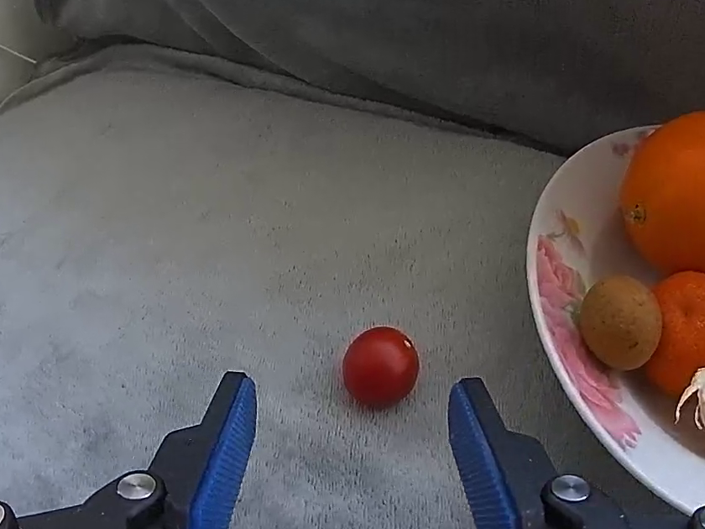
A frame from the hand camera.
Is the red cherry tomato near (383, 358) too wide for a parallel gripper with a 0.43 inches stroke? Answer yes or no.
Yes.
Given the location of the floral plate near (578, 244), what camera-frame translation (left/right, up/down, forward/back) would bring the red cherry tomato near (383, 358) to it?
2.8 inches right, then 1.4 inches up, then 0.6 inches forward.
